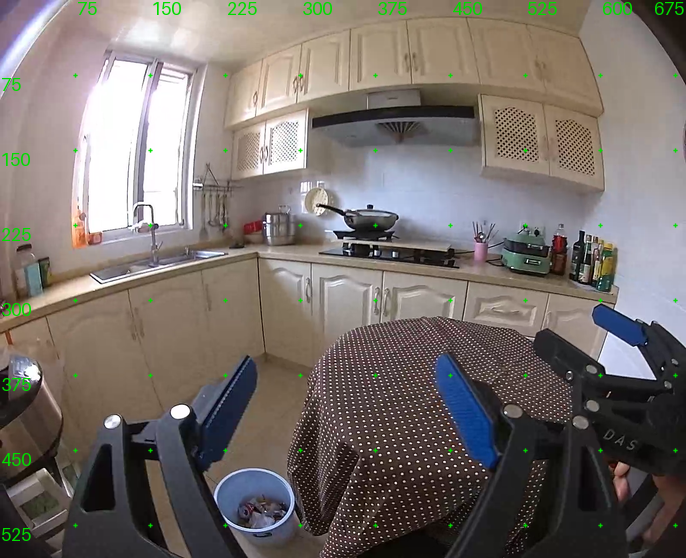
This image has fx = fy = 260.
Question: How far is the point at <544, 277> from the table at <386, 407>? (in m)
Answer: Looks like 1.122 metres.

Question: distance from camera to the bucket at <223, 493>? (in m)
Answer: The bucket at <223, 493> sits about 0.565 metres away.

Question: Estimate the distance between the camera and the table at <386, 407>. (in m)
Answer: I'd estimate 0.396 metres.

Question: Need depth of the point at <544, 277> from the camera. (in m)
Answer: Roughly 1.019 metres from the viewpoint.

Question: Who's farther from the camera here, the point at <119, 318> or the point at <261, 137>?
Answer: The point at <261, 137>, I'd say.

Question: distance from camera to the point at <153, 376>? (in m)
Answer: Estimated at 0.970 metres.

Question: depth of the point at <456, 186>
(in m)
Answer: The camera is 1.489 metres from the point at <456, 186>.

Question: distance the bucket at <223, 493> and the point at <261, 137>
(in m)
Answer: Straight line: 2.106 metres.

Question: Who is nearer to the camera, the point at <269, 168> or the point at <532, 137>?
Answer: Closer: the point at <532, 137>

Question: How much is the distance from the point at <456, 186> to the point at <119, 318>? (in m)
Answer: Looks like 1.947 metres.

